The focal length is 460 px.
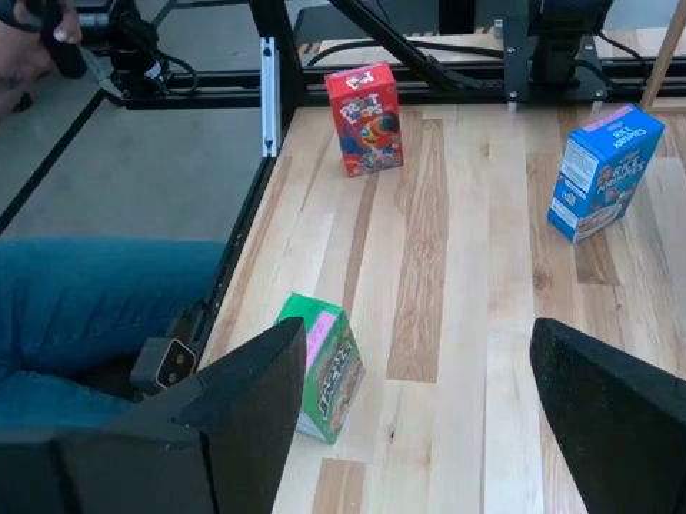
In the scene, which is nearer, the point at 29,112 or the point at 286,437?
the point at 286,437

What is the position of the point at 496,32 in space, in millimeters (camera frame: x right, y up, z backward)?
(253, 370, -743)

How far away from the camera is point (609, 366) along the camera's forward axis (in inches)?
2.96

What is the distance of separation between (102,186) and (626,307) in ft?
6.952

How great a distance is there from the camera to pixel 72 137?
91.43 inches

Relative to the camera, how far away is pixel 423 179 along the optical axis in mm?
577

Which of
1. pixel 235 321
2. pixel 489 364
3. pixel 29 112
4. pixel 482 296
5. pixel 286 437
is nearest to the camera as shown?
pixel 286 437

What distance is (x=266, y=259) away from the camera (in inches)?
21.28

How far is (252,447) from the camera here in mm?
74

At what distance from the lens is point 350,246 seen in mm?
531

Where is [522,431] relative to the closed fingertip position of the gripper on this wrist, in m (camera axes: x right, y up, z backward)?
(0.132, -0.128, -0.268)

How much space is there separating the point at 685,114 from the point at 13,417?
35.59 inches

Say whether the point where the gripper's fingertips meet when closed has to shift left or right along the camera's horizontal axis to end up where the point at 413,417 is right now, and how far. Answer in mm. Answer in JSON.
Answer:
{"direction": "right", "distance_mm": 44}

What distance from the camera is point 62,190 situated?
2.082m

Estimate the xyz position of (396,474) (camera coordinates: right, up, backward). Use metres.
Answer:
(0.045, -0.180, -0.375)

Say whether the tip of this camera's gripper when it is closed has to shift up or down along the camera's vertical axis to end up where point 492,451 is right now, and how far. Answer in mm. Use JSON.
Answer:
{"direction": "down", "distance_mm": 142}

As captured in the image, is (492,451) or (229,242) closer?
(492,451)

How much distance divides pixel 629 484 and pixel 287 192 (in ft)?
1.838

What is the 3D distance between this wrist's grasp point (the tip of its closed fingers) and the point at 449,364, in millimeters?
337

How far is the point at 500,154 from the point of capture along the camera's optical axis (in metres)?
0.580

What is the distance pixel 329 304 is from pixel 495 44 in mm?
592

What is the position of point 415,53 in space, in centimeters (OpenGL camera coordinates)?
(9.6, 27.0, -60.8)

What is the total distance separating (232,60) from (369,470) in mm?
2541

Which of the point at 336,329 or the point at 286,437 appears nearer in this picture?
the point at 286,437

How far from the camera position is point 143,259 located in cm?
66.0

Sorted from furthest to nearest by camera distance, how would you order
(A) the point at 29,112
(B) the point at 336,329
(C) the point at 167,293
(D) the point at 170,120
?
(A) the point at 29,112, (D) the point at 170,120, (C) the point at 167,293, (B) the point at 336,329
